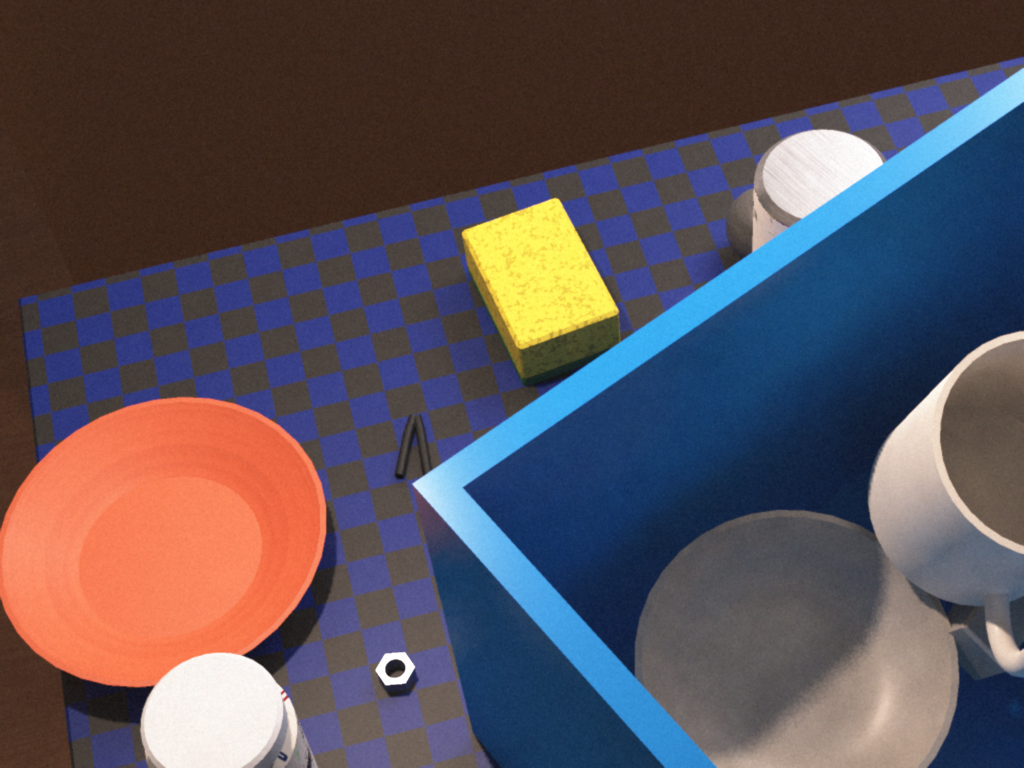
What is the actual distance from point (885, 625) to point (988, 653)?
0.156ft

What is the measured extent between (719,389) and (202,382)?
0.343 metres

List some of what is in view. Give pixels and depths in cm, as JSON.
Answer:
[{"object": "plate", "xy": [161, 540], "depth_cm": 98.2}, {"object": "sponge", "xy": [541, 291], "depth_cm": 101.1}]

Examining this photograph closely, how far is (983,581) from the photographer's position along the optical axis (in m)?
0.769

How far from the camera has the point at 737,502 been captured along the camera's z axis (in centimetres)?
89.6

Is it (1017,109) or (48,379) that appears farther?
(48,379)

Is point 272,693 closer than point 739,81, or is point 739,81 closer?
point 272,693

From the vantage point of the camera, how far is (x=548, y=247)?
40.46 inches

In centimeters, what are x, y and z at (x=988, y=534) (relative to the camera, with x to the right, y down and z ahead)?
(17.7, 5.6, 71.9)

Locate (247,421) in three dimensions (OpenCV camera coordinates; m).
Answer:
(-0.136, 0.019, 0.998)

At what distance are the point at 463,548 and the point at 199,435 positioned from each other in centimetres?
31.9

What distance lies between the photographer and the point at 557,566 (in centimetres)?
82.2

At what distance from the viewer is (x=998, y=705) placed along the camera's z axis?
35.12 inches

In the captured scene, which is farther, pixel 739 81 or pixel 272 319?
pixel 739 81

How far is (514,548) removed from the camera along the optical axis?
2.334 ft

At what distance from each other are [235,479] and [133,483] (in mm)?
54

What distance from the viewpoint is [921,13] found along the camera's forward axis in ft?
4.519

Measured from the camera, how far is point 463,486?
0.729m
